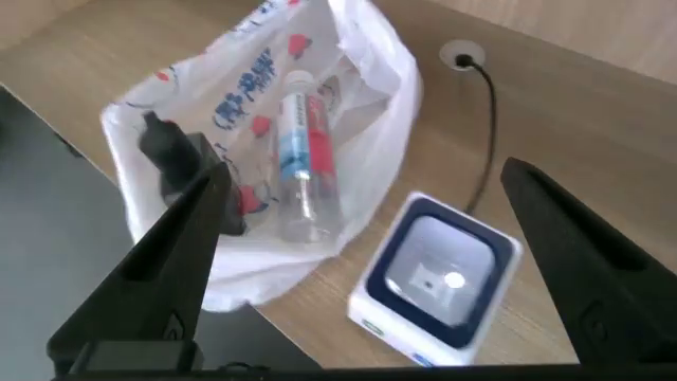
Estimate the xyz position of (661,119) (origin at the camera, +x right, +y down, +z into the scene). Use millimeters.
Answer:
(351, -76, 368)

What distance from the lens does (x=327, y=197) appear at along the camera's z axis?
298 mm

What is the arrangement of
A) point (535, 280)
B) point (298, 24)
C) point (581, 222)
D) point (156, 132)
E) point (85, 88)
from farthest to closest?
point (85, 88), point (298, 24), point (535, 280), point (156, 132), point (581, 222)

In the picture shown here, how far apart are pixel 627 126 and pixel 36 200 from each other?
1.688 meters

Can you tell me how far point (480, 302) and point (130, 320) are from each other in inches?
8.57

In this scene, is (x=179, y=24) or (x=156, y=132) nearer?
(x=156, y=132)

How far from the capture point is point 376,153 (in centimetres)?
33.3

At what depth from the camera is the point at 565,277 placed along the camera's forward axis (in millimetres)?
89

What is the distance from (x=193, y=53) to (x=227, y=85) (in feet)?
0.599

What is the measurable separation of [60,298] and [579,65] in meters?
1.415

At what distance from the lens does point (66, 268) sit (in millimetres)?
1116

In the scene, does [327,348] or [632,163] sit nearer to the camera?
[327,348]

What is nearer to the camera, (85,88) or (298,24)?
(298,24)

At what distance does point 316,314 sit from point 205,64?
258 mm

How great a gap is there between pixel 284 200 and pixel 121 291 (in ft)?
0.785

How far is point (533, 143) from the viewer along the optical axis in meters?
0.365

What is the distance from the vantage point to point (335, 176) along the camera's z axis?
318mm

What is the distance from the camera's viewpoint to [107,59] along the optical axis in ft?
1.626

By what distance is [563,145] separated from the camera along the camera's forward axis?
361mm

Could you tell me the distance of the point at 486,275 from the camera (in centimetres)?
23.5

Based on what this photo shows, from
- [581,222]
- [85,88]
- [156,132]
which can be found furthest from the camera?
[85,88]

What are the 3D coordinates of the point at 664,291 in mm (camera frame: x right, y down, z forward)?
(66, 21, 69)

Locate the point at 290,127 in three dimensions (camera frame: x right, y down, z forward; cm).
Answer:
(-4.4, -5.9, 33.0)
